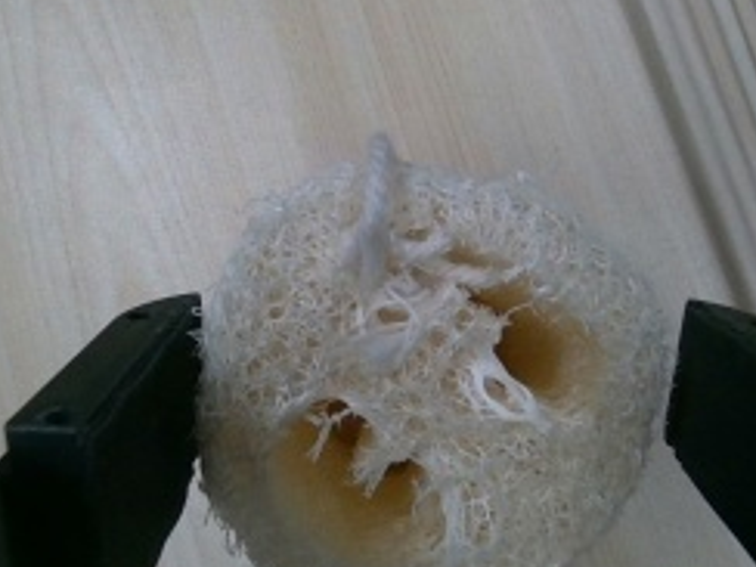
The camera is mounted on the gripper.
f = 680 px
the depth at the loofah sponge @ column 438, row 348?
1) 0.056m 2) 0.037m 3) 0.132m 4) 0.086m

4

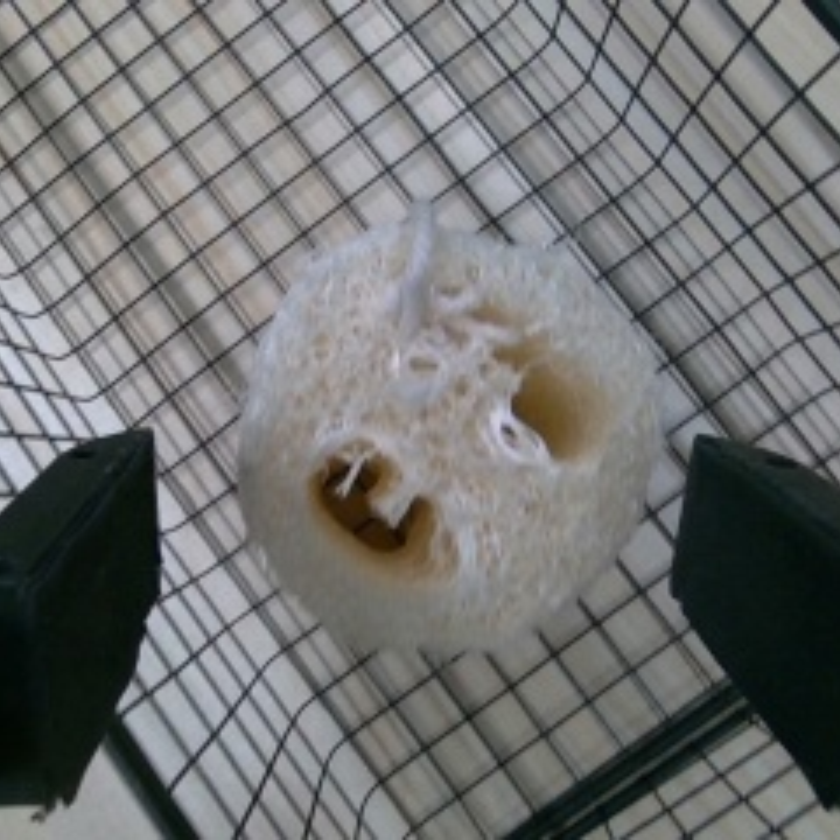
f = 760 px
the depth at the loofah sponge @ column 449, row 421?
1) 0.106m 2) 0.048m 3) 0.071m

1

